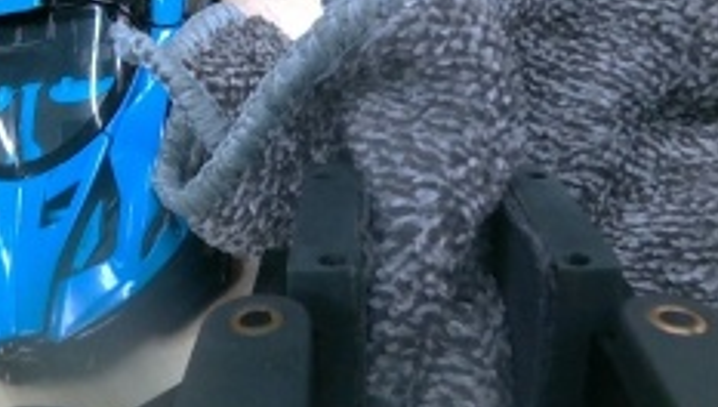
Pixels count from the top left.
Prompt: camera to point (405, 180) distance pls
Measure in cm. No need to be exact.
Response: 9 centimeters

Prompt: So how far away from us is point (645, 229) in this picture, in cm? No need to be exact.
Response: 10 centimeters

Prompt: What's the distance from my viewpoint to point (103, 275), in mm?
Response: 118 millimeters

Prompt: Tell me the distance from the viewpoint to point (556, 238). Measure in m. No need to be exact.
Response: 0.08 meters

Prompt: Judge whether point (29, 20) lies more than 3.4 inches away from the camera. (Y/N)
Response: Y

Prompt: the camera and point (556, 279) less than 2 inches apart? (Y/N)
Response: N

